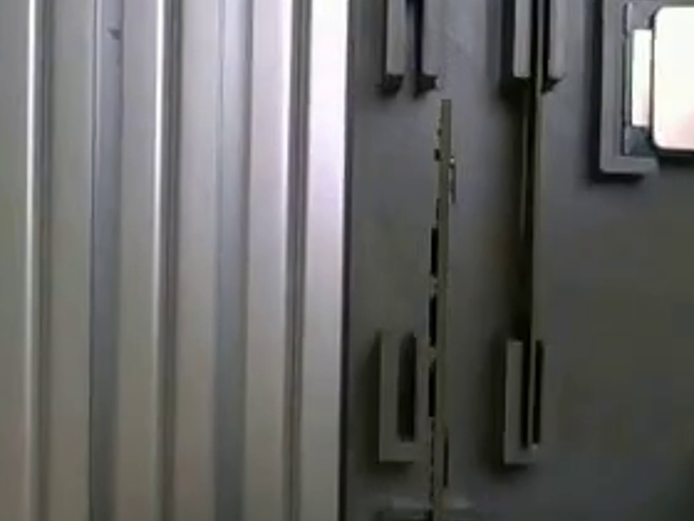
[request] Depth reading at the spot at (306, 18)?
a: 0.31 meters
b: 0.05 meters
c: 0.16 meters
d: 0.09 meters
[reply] a: 0.31 meters
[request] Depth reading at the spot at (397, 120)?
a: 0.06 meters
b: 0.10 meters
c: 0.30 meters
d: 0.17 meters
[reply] c: 0.30 meters
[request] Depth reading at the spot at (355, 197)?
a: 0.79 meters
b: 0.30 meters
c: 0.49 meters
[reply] b: 0.30 meters
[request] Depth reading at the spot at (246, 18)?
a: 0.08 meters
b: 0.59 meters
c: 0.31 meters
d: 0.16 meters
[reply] c: 0.31 meters
